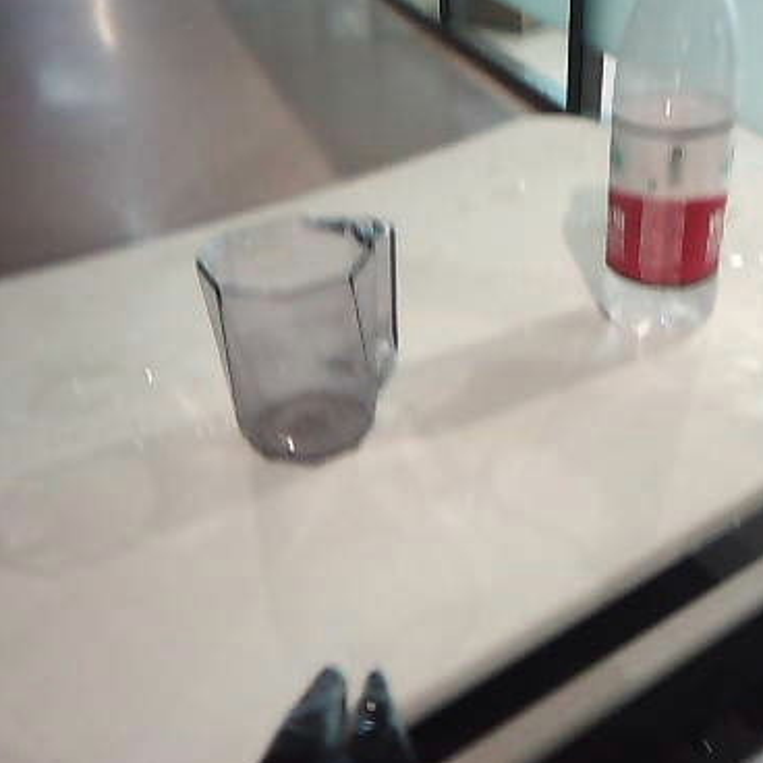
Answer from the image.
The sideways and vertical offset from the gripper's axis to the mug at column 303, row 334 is 6 centimetres left and 12 centimetres down.
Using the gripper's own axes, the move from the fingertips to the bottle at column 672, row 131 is 12 centimetres right, 6 centimetres down and 40 centimetres forward.
